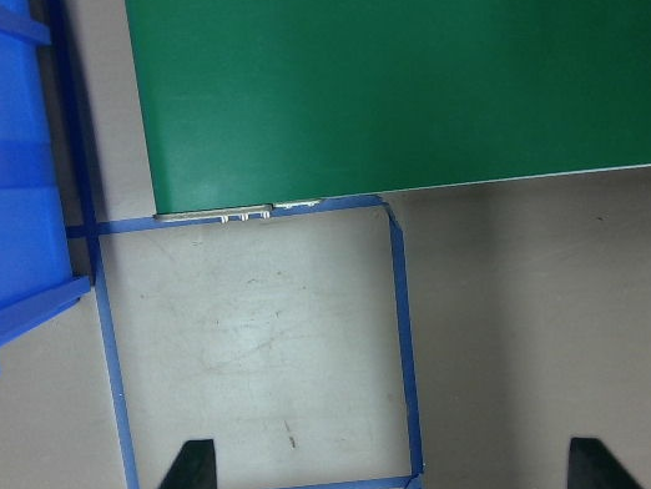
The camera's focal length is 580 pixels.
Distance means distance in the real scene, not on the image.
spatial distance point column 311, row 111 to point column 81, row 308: 0.252 metres
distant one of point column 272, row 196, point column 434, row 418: point column 434, row 418
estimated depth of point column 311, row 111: 0.377 metres
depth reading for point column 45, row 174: 0.440 metres
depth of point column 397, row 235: 0.456 metres
